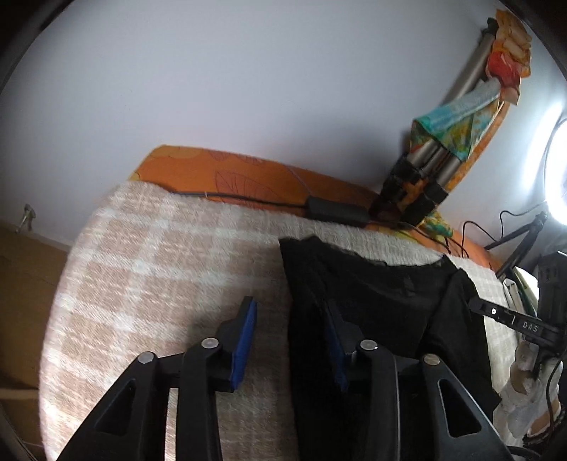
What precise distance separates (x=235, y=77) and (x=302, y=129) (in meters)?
0.088

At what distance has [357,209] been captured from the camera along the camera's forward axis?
8.26 inches

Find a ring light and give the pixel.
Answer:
[556,170]

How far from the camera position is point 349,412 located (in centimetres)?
8.6

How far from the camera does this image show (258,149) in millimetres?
220

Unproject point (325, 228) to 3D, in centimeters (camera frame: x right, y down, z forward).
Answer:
(3.5, -1.4, 18.5)

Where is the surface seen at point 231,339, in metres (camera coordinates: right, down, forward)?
(-0.021, 0.037, 0.079)

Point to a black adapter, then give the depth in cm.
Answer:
[336,211], 19.8 cm

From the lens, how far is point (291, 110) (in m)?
0.186

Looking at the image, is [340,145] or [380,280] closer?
[380,280]

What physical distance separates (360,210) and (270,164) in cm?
10.7

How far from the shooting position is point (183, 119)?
183 millimetres

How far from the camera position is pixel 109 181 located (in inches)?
8.97

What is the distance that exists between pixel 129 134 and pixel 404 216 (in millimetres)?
342

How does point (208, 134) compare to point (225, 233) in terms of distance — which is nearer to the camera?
point (225, 233)

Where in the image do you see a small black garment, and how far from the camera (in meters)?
(372,301), 0.148 meters

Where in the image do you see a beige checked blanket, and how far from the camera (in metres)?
(159,266), 0.118 metres

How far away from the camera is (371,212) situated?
0.739ft

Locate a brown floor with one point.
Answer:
(28, 283)

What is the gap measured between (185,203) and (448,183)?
262 millimetres

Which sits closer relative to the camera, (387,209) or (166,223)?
(166,223)

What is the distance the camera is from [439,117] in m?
0.119
